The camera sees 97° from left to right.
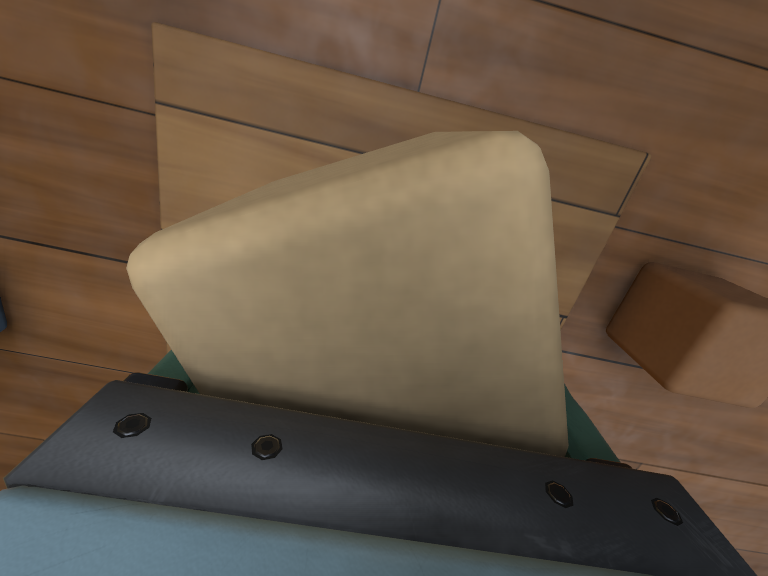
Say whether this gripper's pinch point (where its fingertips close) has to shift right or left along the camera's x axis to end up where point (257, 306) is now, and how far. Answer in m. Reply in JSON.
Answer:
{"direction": "left", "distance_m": 0.024}

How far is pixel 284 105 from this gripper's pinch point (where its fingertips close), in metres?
0.19

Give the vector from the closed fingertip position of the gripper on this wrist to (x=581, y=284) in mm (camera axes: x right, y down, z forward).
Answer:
(179, -15, 160)

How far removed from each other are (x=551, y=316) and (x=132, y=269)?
7.6cm

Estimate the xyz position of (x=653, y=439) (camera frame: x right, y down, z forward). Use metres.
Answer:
(0.316, 0.178, 0.400)

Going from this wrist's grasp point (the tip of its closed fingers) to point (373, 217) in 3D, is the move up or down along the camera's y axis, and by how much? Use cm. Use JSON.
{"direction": "up", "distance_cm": 2.3}

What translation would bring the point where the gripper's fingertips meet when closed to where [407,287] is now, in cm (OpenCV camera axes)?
(0.3, -1.2, -9.3)

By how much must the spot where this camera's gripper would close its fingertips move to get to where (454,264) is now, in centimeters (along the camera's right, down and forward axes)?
(1.1, -1.5, -9.5)

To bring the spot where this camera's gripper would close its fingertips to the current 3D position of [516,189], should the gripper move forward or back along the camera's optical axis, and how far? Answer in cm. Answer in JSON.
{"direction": "back", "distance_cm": 10.0}

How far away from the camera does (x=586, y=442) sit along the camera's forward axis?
0.09m

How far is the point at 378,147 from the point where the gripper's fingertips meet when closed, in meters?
0.17

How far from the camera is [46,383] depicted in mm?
371

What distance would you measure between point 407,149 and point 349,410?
5.8 cm

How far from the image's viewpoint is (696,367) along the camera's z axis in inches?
9.71

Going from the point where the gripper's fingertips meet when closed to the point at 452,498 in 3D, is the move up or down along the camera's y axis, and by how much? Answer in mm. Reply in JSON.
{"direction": "down", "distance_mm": 22}

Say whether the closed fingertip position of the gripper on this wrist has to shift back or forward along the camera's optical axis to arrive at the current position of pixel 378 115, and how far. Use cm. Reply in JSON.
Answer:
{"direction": "forward", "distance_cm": 10.3}

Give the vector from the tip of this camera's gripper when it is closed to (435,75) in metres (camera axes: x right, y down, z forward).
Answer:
(0.036, -0.166, 0.096)

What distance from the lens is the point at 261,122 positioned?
10.15 inches

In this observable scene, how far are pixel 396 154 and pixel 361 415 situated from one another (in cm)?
5.5

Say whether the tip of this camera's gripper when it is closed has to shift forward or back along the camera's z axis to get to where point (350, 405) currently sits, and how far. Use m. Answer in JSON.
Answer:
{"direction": "back", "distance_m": 0.082}
